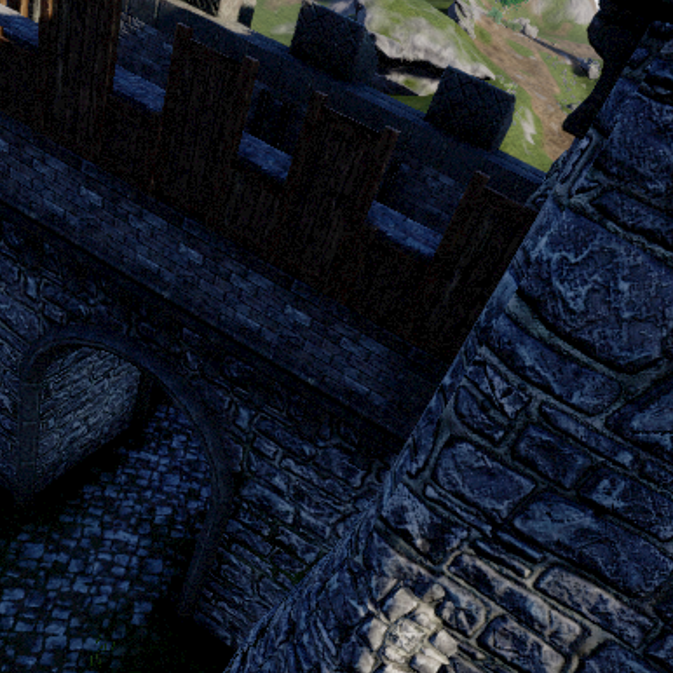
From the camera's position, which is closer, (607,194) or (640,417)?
(607,194)

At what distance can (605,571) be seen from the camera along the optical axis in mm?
4273

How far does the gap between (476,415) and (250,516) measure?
7.84 meters

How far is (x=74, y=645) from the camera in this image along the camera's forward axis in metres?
12.2

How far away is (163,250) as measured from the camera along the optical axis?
8.56 metres

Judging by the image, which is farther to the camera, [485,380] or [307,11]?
[307,11]

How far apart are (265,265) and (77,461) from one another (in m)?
10.9

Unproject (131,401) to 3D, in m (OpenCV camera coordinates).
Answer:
(-6.03, 1.95, 16.74)

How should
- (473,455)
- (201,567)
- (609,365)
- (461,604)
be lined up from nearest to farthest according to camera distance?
1. (609,365)
2. (473,455)
3. (461,604)
4. (201,567)

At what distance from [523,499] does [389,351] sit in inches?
138

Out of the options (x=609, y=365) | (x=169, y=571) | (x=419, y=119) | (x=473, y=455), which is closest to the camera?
(x=609, y=365)

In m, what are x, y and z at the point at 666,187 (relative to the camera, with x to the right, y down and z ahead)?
(1.89, -0.85, 3.12)

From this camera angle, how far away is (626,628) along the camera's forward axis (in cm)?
440

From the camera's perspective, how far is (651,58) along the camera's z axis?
3066 millimetres

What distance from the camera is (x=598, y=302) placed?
352 centimetres

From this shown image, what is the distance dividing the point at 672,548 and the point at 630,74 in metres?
3.26

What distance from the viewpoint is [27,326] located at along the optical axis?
452 inches

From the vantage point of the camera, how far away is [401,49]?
156 feet

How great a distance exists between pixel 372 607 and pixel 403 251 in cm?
392

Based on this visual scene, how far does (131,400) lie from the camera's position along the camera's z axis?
54.7ft

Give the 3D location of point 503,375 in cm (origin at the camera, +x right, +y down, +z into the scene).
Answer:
(122, 29, 402)

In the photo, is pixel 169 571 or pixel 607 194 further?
pixel 169 571

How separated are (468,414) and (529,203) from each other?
3.37 metres
